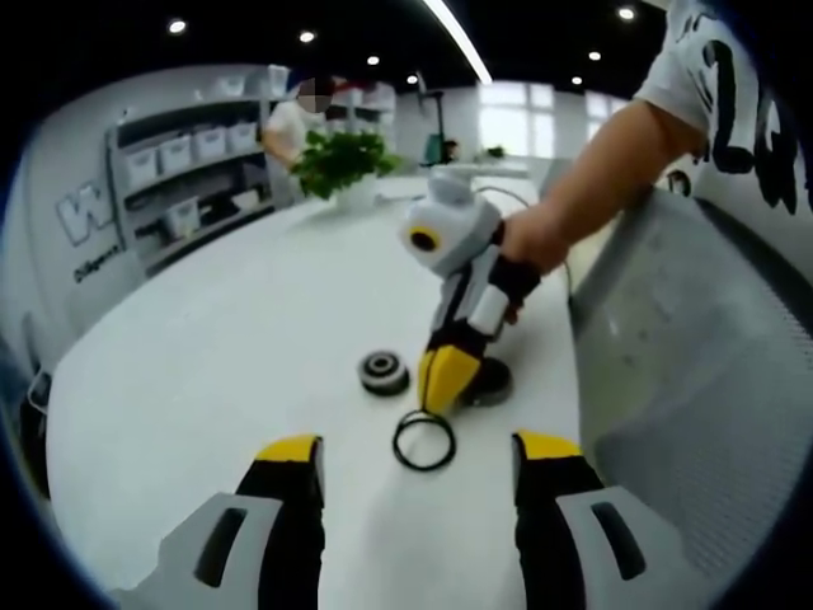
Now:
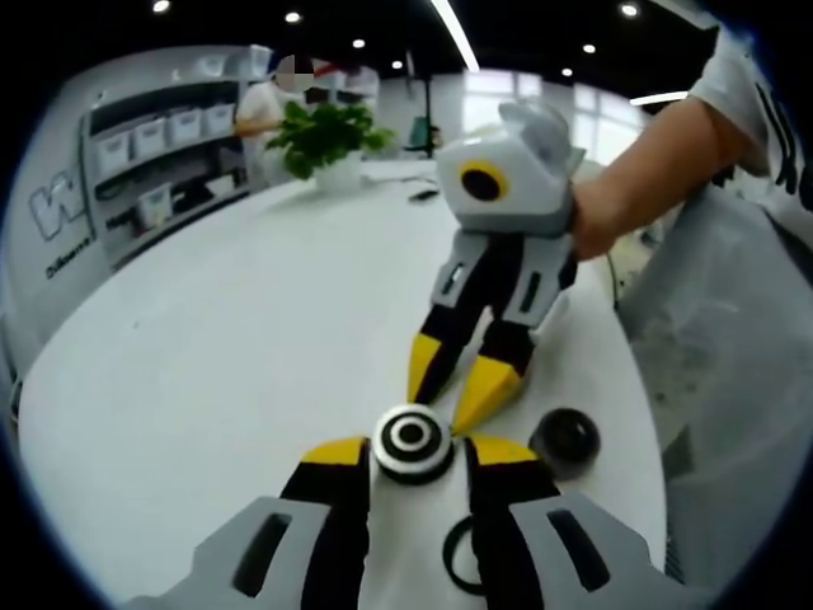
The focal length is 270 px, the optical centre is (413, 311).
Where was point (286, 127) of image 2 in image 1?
[308, 153]
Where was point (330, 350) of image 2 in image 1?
[342, 325]
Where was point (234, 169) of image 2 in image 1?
[258, 184]
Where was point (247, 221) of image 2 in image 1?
[276, 236]
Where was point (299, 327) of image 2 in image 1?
[321, 312]
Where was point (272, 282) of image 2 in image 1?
[301, 284]
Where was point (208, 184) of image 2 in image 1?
[234, 199]
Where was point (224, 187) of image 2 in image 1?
[249, 201]
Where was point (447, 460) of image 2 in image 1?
[403, 383]
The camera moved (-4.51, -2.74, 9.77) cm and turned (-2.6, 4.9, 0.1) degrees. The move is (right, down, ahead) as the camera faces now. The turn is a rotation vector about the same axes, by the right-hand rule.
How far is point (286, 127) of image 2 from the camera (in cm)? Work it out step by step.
In image 1: (308, 153)
Lens distortion: too large to triangulate
Depth by eye ≈ 55.8 cm
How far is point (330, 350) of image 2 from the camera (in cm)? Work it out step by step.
In image 1: (342, 325)
Lens distortion: small
Without the rotation = (342, 325) rotated by (2.6, -4.9, -0.1) degrees = (317, 313)
Parallax in y = 313 − 350 = -37 px
Pixels from centre = 313 − 311 = 2 px
Depth = (focal length × move down − pixels from centre × move ahead) ÷ parallax = (270 × (-2.74) − 2 × 9.77) ÷ (-37) = (-739.8 − 19.54) ÷ (-37) = -759.34 ÷ (-37) = 20.5 cm
